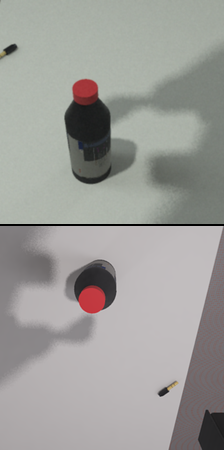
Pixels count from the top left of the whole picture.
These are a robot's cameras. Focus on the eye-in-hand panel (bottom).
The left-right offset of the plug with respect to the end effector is 5.5 inches to the right.
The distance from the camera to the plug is 19.1 inches.
